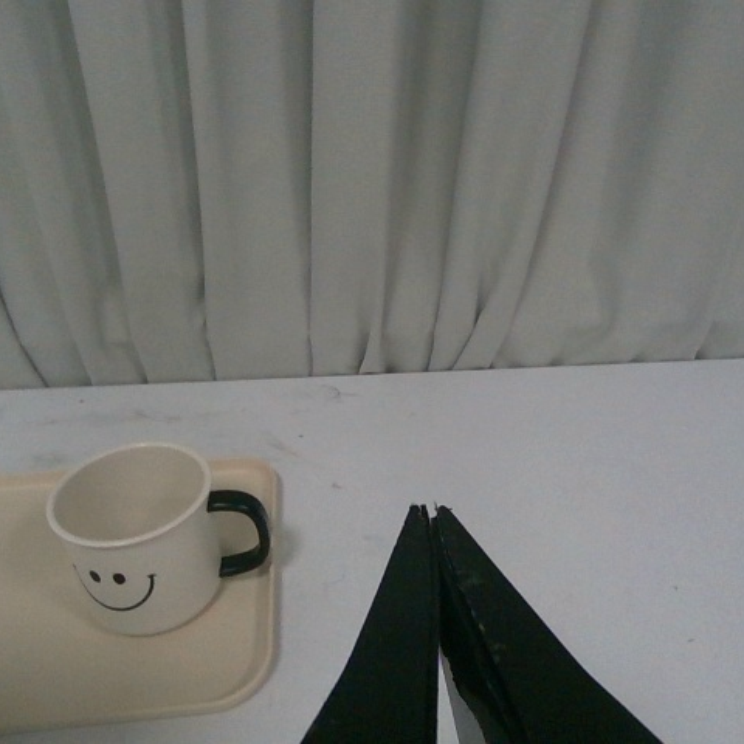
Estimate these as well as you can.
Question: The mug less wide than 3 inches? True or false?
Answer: False.

